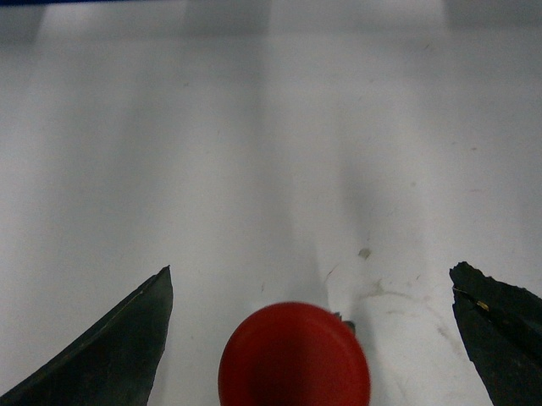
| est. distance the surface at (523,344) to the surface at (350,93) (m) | 0.156 |
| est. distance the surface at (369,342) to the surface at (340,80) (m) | 0.144 |
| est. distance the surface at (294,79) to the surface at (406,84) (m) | 0.065 |
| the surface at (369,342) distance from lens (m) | 0.146 |
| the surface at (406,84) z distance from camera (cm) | 19.5 |
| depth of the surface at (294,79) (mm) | 202 |
